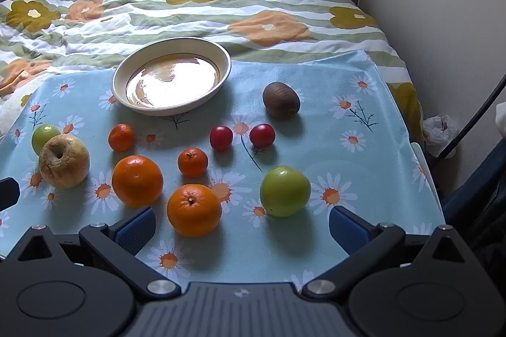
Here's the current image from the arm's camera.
The gripper is over the wrinkled yellow apple and must go to the kiwi. Which way across the image should it move, left or right?
Answer: right
In a horizontally mirrored copy of this shot, the kiwi sits on which side of the wrinkled yellow apple, right or left?
Answer: left
Scanning the photo bottom row first and moving up, which gets encountered later, the kiwi or the wrinkled yellow apple?
Answer: the kiwi
